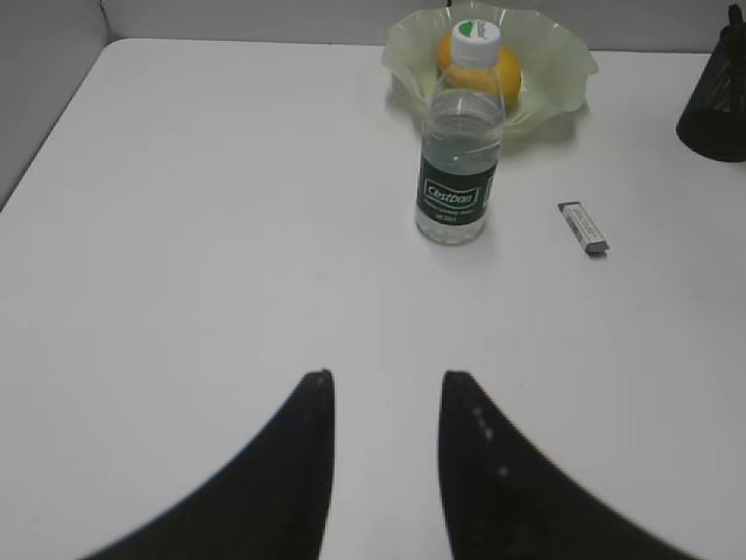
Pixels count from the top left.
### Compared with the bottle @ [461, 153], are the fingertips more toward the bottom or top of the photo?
bottom

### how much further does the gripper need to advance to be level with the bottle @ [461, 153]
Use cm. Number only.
30.8

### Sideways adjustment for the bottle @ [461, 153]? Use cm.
right by 5.8

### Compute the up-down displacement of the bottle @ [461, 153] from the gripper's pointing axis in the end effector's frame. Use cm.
up by 0.1

